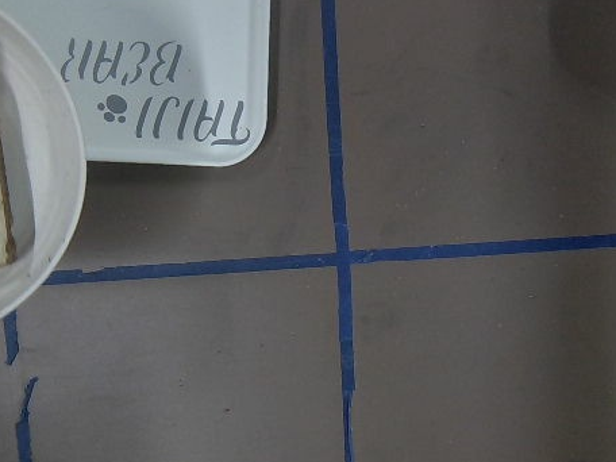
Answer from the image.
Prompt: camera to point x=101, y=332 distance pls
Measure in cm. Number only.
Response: 45.8

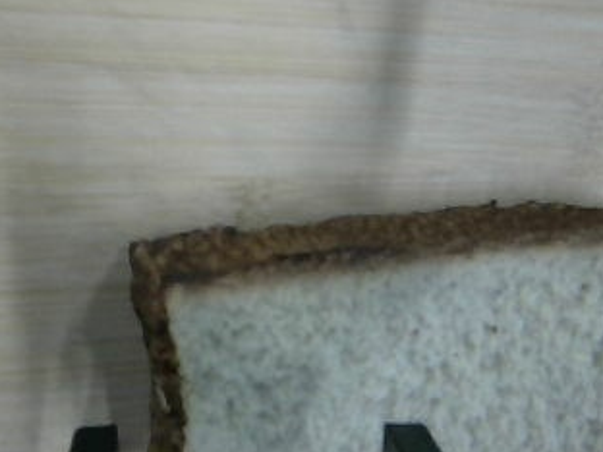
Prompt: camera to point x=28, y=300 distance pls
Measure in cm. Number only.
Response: 14.9

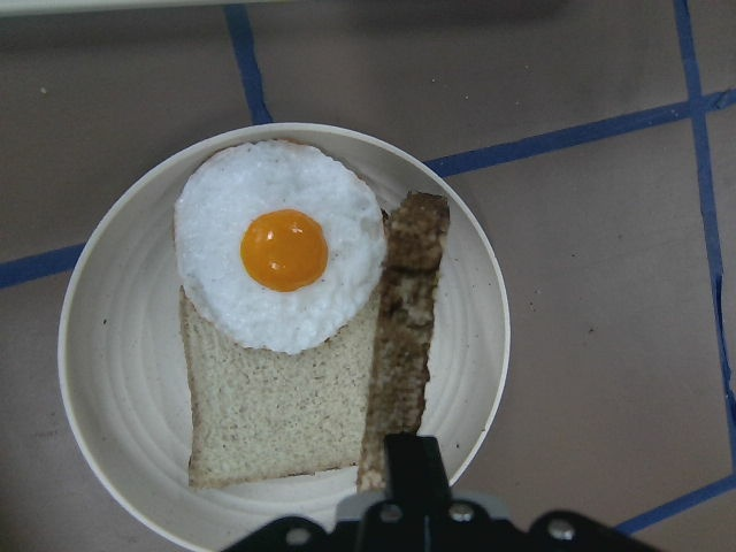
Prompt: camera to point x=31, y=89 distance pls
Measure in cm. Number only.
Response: 22.4

